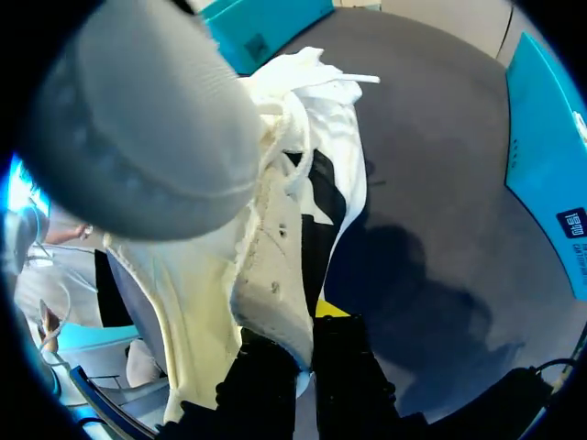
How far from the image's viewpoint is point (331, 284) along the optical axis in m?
0.18

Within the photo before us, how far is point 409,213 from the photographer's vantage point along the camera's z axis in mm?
169

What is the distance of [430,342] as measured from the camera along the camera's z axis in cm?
14.5

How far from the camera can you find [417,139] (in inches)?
6.72

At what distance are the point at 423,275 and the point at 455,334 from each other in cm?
8.6

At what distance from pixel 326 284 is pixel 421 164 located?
0.519 ft

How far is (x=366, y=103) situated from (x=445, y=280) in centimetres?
21.6

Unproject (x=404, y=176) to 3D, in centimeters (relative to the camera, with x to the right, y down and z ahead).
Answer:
(9.8, -5.0, 17.3)

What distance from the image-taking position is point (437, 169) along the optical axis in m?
0.16

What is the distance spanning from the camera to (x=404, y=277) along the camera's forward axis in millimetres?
164

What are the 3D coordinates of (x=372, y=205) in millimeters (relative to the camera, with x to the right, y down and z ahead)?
(65, -19, 180)

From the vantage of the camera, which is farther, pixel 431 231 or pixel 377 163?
pixel 377 163

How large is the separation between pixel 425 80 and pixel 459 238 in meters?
0.21

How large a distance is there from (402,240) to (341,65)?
25.3 cm

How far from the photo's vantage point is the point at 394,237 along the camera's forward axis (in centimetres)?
17.1

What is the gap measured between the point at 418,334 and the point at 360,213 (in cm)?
14.2

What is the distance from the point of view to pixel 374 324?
167mm

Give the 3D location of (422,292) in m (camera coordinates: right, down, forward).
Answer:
(0.113, 0.066, 0.157)

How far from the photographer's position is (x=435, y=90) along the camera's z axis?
0.542 ft
